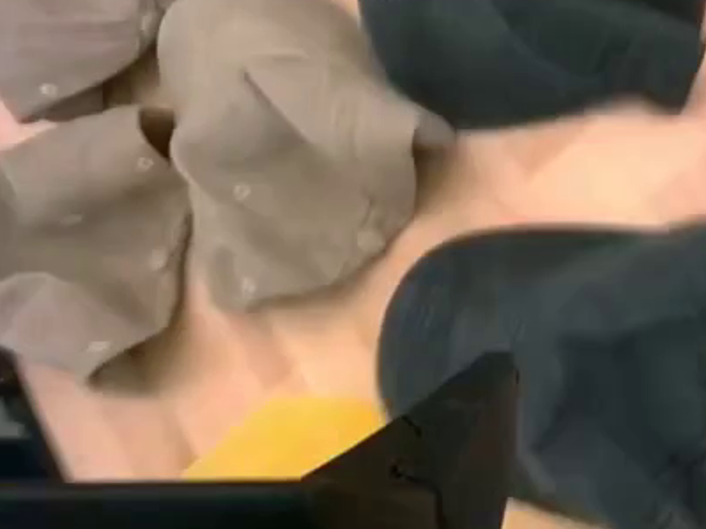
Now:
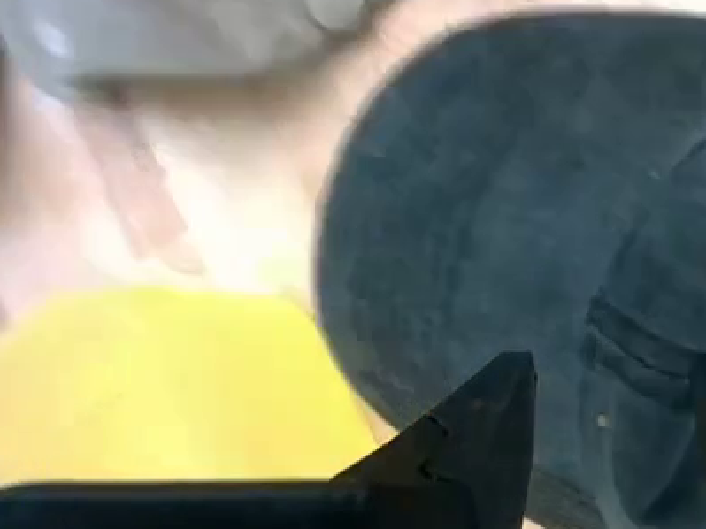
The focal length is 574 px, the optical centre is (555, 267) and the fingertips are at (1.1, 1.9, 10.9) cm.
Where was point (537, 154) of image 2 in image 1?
[475, 305]
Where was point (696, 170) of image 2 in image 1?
[539, 304]
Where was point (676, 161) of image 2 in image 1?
[534, 296]
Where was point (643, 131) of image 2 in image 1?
[520, 286]
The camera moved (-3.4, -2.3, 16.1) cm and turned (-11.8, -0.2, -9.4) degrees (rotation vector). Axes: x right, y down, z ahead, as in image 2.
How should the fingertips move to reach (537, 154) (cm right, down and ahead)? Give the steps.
In image 1: (475, 305)
Lens distortion: small
With the camera's turn undone = (475, 305) rotated by (11.8, 0.2, 9.4) degrees = (481, 173)
Disparity in x = 481 − 537 = -56 px
Pixels from centre = 481 − 555 = -74 px
Depth = (focal length × move right − pixels from centre × move ahead) / disparity = (574 × (-3.4) − (-74) × 16.1) / (-56) = (-1951.6 − (-1191.4)) / (-56) = -760.2 / (-56) = 13.6 cm
Right of the camera = (x − centre x) × depth / focal length = (537 − 555) × 13.6 / 574 = -0.4 cm
Down from the camera = (y − centre y) × depth / focal length = (154 − 267) × 13.6 / 574 = -2.7 cm
From the fingertips = (right, down, depth) − fingertips = (-0.4, -2.7, 13.6) − (1.1, 1.9, 10.9) = (-1.5, -4.6, 2.7) cm
Would the fingertips close on that exact spot? no
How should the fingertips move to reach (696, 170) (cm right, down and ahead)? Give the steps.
In image 1: (539, 304)
Lens distortion: small
With the camera's turn undone = (539, 304) rotated by (11.8, 0.2, 9.4) degrees = (545, 183)
Disparity in x = 545 − 696 = -151 px
Pixels from centre = 545 − 555 = -10 px
Depth = (focal length × move right − pixels from centre × move ahead) / disparity = (574 × (-3.4) − (-10) × 16.1) / (-151) = (-1951.6 − (-161)) / (-151) = -1790.6 / (-151) = 11.9 cm
Right of the camera = (x − centre x) × depth / focal length = (696 − 555) × 11.9 / 574 = 2.9 cm
Down from the camera = (y − centre y) × depth / focal length = (170 − 267) × 11.9 / 574 = -2.0 cm
From the fingertips = (right, down, depth) − fingertips = (2.9, -2.0, 11.9) − (1.1, 1.9, 10.9) = (1.8, -3.9, 1.0) cm
Would the fingertips close on that exact spot? no
